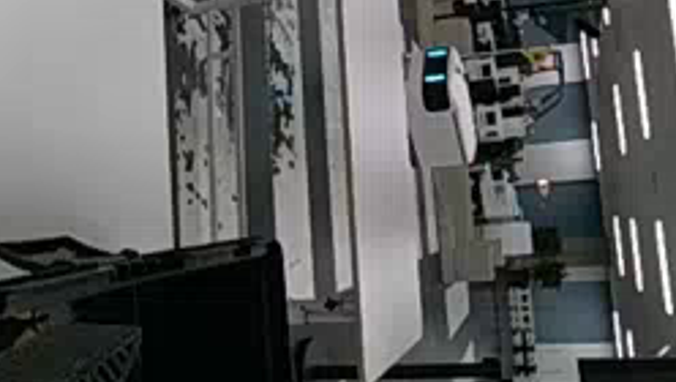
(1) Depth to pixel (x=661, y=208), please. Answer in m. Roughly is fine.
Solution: 7.3 meters.
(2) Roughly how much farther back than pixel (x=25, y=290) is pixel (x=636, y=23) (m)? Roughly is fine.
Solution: 7.2 meters.
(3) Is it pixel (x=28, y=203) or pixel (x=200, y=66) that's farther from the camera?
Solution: Pixel (x=200, y=66).
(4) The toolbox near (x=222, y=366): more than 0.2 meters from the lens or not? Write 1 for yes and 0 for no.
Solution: 1
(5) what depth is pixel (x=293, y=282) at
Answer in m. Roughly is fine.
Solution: 2.7 meters.
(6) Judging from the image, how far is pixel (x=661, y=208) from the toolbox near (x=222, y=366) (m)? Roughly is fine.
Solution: 8.0 meters.
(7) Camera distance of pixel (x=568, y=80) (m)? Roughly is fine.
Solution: 11.0 meters.
